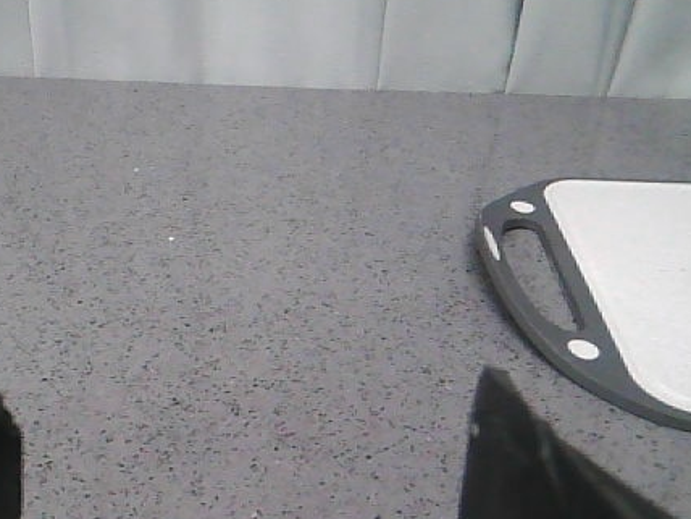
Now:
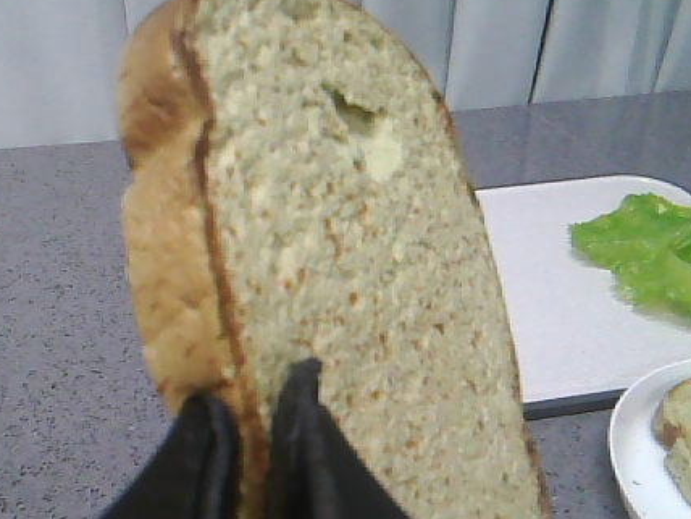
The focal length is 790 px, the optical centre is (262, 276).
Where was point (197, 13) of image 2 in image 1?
moved
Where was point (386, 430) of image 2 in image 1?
out of view
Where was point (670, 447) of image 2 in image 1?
out of view
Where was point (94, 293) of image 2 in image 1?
[327, 232]
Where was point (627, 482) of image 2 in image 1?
out of view
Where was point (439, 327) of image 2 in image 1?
out of view
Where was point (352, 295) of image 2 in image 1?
out of view
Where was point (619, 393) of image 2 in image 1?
out of view
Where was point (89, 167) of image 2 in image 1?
[327, 112]
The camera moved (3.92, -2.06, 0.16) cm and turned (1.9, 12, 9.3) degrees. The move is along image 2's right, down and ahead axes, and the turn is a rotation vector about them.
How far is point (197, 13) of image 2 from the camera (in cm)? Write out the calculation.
Same point in image 1: it moved, so can't triangulate
Estimated depth ≈ 12.7 cm
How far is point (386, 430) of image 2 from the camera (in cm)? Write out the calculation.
Same point in image 1: out of view, so can't triangulate
Estimated depth ≈ 14.7 cm
